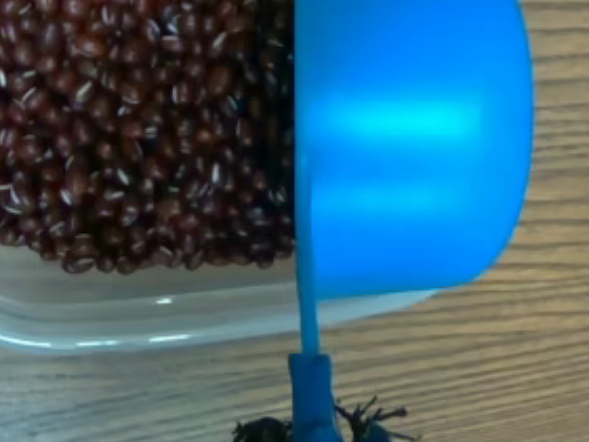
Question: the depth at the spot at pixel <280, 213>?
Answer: 0.202 meters

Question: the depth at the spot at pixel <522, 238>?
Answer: 0.286 meters

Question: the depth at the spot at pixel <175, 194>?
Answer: 0.193 meters

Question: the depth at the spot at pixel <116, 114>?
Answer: 0.187 meters

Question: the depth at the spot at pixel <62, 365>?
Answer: 0.247 meters

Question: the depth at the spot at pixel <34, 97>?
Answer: 0.180 meters

